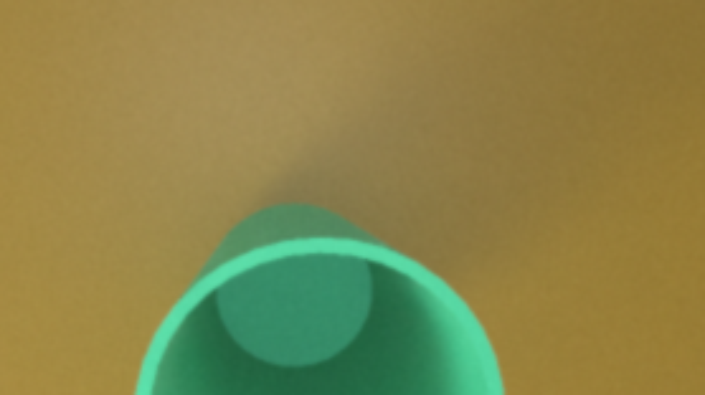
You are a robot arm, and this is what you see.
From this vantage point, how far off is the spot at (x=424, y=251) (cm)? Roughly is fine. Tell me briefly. Looks like 34 cm.
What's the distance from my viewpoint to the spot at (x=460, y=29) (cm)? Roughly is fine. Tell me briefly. 33 cm.
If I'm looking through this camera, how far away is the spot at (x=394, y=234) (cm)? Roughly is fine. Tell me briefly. I'd estimate 34 cm.
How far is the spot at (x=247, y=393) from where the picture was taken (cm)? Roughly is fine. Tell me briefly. Close to 30 cm.
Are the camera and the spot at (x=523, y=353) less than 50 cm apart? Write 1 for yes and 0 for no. 1
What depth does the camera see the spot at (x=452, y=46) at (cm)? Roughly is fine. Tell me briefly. Maybe 33 cm.
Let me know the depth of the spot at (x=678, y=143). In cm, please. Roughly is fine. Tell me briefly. That's 34 cm.
